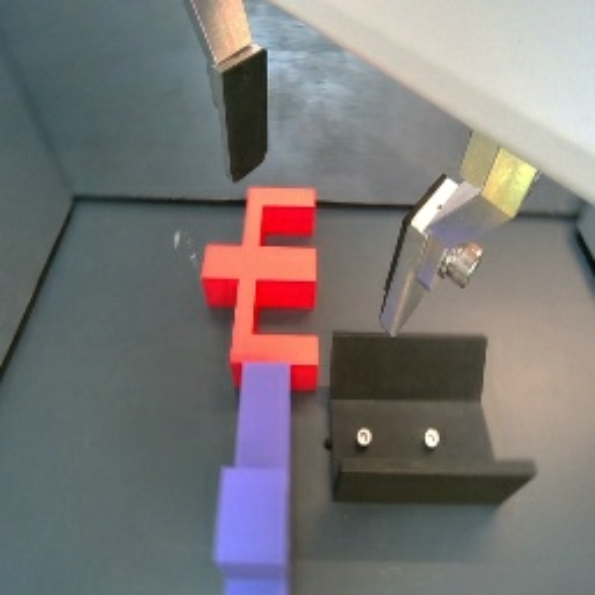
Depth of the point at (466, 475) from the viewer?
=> 21.9 cm.
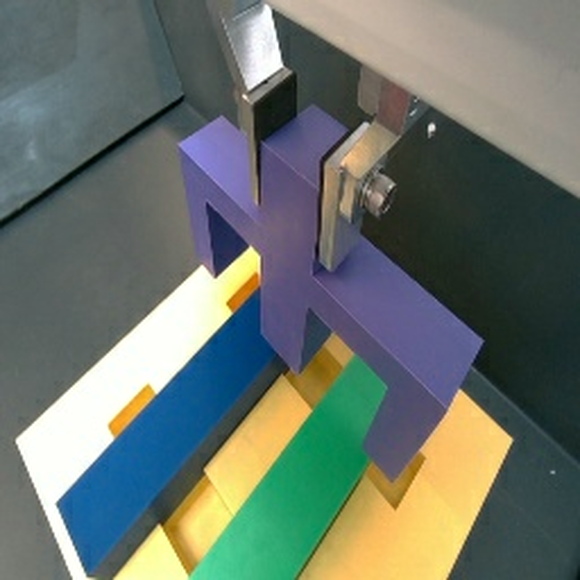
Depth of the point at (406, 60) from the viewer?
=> 7.2 cm.
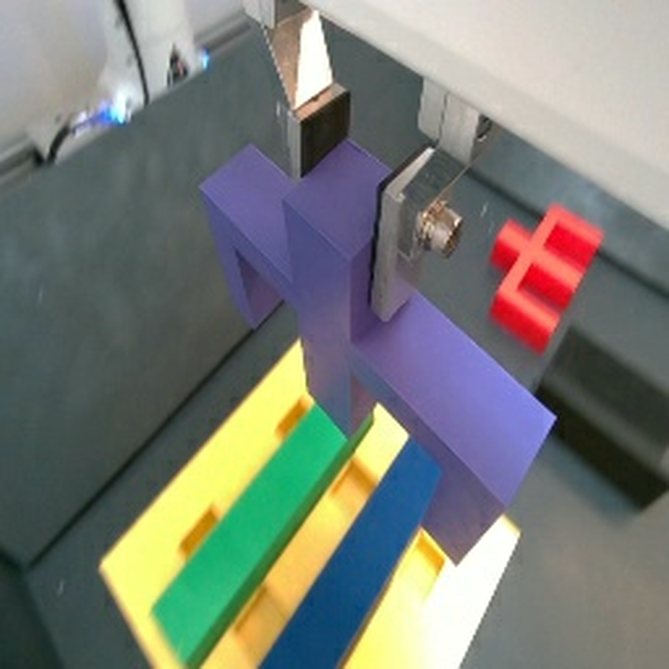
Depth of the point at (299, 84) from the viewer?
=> 13.3 cm.
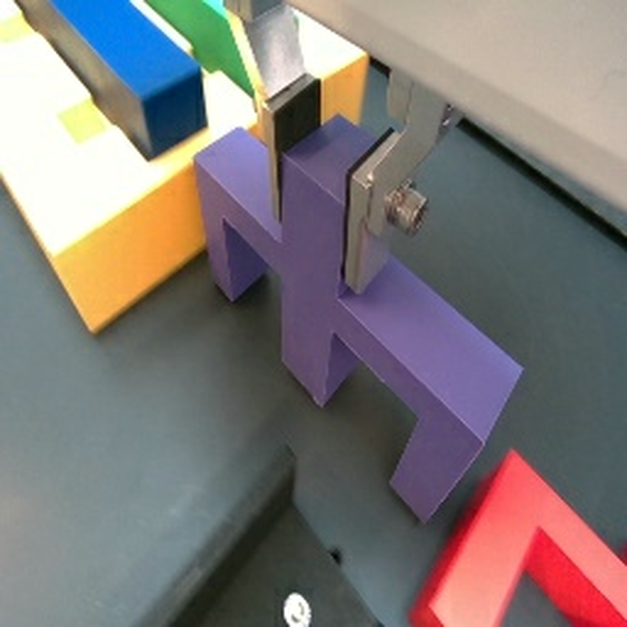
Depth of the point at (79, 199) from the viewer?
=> 18.8 cm.
